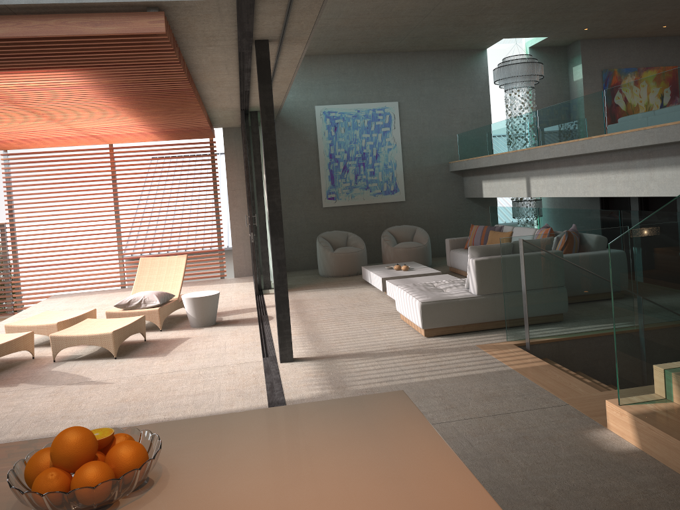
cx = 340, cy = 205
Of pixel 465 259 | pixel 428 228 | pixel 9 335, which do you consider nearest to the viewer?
pixel 9 335

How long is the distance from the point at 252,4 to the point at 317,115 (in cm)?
764

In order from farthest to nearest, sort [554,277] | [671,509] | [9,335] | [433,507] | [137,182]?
[137,182], [9,335], [554,277], [671,509], [433,507]

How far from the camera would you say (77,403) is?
4.74 meters

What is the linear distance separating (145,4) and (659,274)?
149 inches

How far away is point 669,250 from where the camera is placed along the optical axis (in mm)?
3426

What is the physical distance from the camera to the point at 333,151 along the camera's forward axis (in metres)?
11.9

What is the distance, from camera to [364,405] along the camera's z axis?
1.71 m

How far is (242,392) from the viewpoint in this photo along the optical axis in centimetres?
471

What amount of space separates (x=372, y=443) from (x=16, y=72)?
4.95 metres

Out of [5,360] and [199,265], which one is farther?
[199,265]

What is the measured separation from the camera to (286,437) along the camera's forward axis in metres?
1.53

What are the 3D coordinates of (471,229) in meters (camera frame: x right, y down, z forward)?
(2.22, 0.40, 9.91)

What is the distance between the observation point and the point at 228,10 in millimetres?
4433

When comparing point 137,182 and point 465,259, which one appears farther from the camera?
point 137,182

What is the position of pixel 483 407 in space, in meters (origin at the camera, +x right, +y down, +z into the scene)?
(0.97, 1.36, 3.97)

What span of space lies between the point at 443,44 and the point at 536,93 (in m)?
2.44

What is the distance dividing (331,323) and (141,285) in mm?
2877

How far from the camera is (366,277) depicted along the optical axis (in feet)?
31.0

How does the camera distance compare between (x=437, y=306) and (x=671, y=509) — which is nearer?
(x=671, y=509)

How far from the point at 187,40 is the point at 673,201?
13.1 feet

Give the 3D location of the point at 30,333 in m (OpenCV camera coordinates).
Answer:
(-3.31, 1.36, 6.27)

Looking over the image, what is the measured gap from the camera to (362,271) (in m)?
9.81
